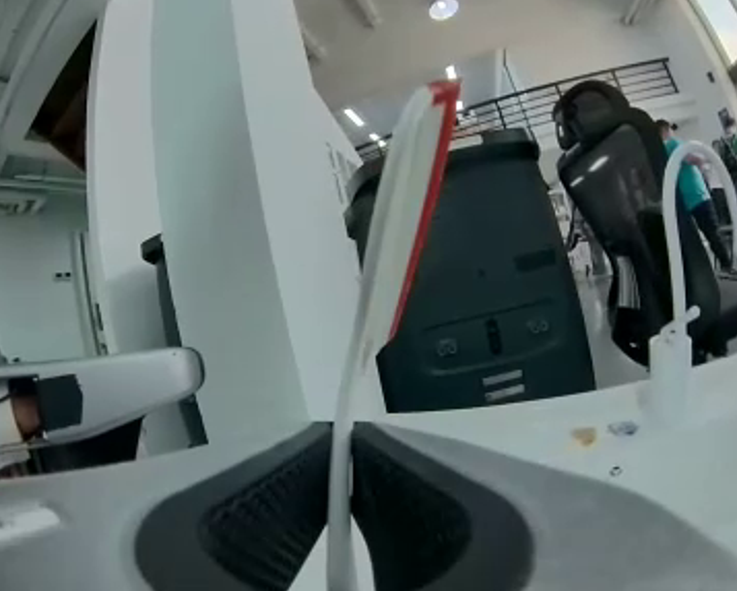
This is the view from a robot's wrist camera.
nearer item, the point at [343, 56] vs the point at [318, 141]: point at [318, 141]
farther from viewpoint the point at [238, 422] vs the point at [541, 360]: point at [541, 360]
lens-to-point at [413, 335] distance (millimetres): 742
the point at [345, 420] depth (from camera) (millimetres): 106
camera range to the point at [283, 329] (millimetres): 353
